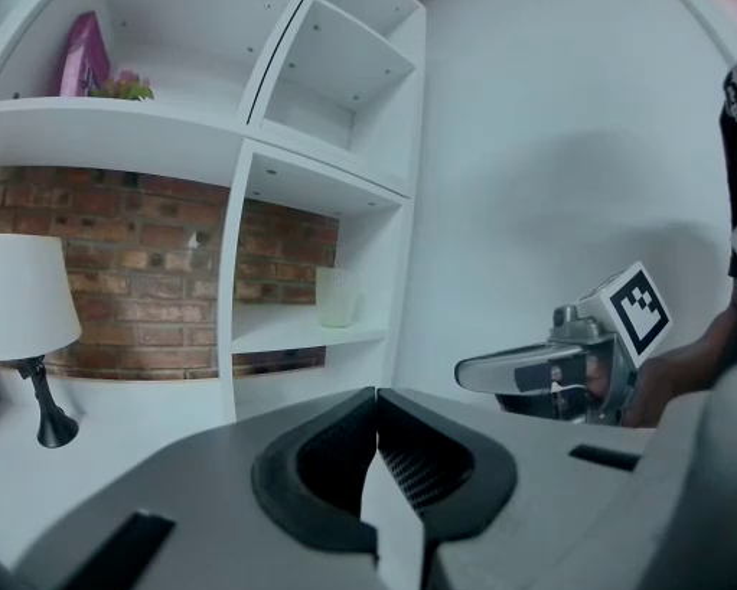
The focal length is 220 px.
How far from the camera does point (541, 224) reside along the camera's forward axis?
360 millimetres

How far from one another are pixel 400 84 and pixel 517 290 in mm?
533

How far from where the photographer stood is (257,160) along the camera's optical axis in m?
0.23

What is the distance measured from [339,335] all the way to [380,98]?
56.3cm

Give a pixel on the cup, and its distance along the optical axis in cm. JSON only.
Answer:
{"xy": [336, 296], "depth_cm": 34.6}

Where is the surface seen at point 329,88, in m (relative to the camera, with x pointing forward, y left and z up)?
(0.421, 0.102, 0.527)

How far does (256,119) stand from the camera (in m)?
0.20

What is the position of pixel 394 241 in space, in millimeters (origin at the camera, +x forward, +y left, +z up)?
(387, -47, 97)

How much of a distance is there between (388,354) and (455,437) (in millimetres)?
356

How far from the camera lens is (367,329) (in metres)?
0.38

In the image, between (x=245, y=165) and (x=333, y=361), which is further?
(x=333, y=361)

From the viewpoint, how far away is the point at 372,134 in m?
0.45

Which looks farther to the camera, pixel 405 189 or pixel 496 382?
pixel 405 189

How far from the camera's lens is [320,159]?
26.2 centimetres

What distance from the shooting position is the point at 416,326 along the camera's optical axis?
60.7cm

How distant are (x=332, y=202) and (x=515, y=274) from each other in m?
0.41

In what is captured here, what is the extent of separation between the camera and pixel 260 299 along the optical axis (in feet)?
1.75

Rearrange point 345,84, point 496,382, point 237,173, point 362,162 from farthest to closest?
1. point 345,84
2. point 362,162
3. point 237,173
4. point 496,382
